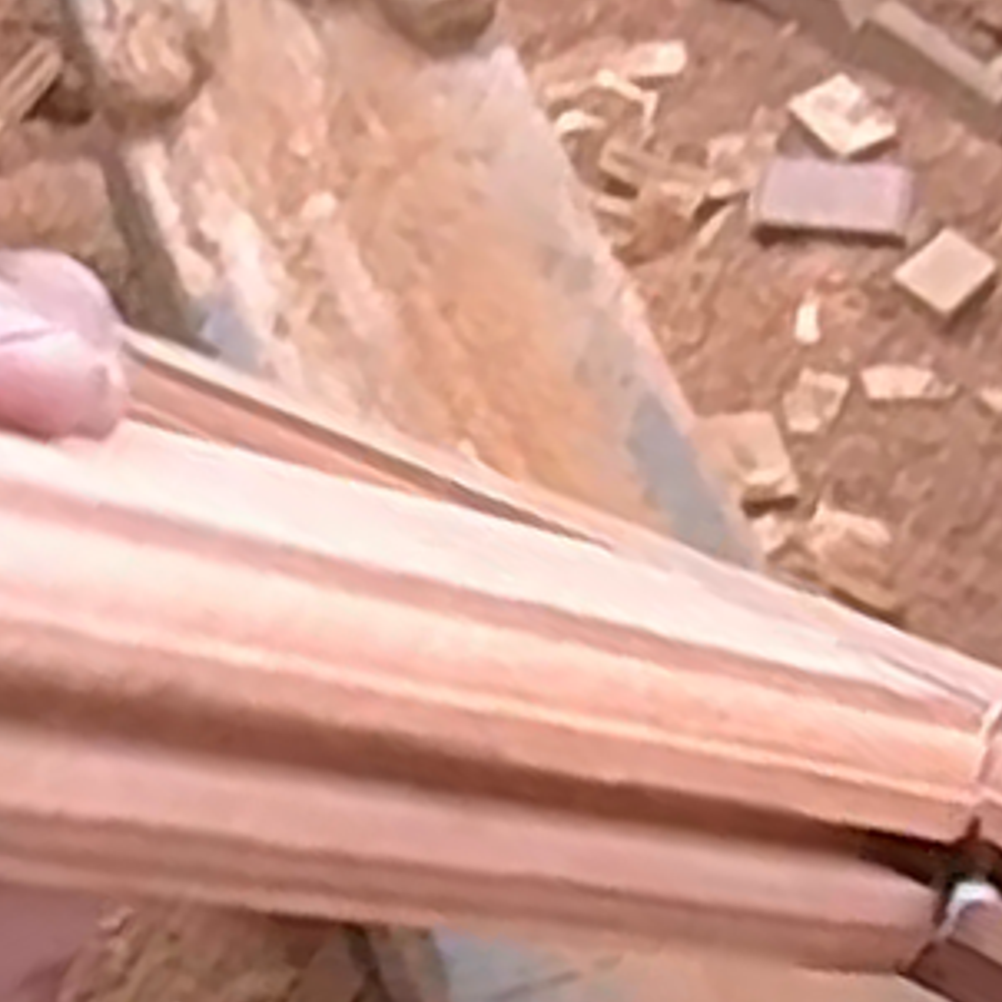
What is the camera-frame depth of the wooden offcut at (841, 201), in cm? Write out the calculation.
Edges: (750, 195), (913, 208)
Actual span parallel to the image plane ≈ 8.6 cm
Span in the image = √((913 - 750)² + (208 - 195)²) = 164 px
Focal length ≈ 2260 px
Distance from the camera = focal length × actual span / span in the image = 2260 × 8.6 / 164 = 118.5 cm
